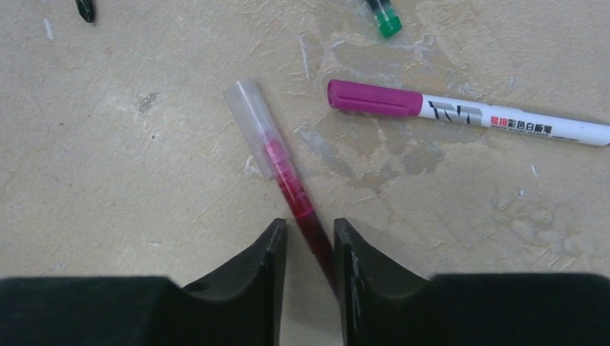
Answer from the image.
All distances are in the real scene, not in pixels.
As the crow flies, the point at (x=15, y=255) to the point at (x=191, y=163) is 0.09 m.
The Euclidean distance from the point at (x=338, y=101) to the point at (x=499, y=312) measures 0.12 m.
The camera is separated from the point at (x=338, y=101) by 0.14 m.
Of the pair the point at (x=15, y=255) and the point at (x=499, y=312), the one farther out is the point at (x=15, y=255).
